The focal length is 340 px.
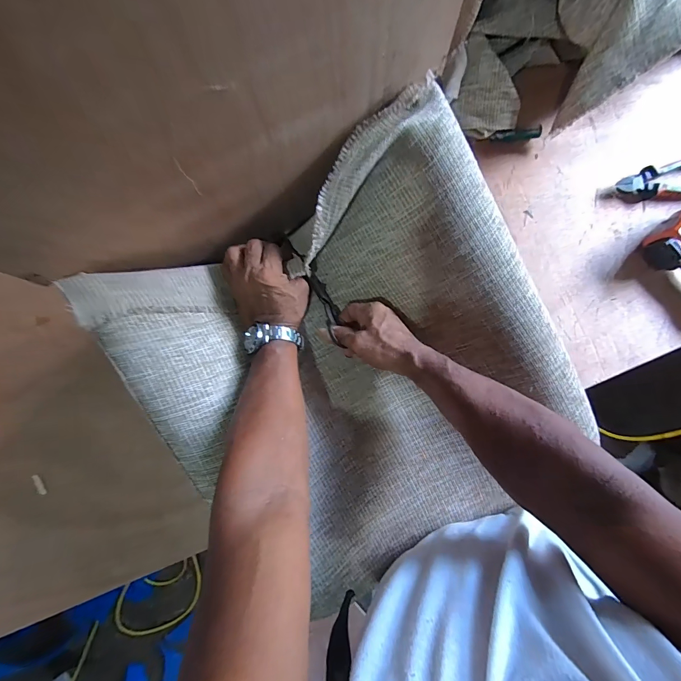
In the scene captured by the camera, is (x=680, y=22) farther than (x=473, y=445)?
Yes

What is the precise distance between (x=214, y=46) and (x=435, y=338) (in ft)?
1.137

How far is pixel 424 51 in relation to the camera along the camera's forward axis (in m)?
0.352

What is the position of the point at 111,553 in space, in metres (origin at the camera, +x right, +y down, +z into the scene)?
(-0.385, 0.363, 0.580)

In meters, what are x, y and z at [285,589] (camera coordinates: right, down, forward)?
(-0.038, 0.174, 0.231)

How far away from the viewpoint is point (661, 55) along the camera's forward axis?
1.547 ft

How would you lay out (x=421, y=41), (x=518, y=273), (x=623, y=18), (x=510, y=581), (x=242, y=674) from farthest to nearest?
(x=623, y=18) → (x=518, y=273) → (x=421, y=41) → (x=510, y=581) → (x=242, y=674)

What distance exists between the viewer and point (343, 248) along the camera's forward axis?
1.514 feet

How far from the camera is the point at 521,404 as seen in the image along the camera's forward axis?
1.086 ft

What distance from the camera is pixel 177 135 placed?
12.00 inches

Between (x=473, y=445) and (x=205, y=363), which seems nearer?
(x=473, y=445)

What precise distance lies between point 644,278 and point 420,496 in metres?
0.536

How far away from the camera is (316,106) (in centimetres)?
35.1

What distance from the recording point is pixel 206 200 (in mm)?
384

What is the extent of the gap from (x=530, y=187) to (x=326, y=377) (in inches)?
18.61

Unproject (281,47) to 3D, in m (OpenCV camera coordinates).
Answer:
(-0.044, -0.221, 0.280)

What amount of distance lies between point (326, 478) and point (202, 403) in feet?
0.589

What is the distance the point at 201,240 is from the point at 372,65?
0.262 meters

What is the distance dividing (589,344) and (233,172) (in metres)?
0.600

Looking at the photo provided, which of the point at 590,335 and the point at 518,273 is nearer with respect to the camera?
the point at 518,273

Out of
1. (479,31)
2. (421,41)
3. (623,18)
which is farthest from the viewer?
(479,31)

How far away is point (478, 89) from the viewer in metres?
0.538

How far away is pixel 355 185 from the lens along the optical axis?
40.0 centimetres
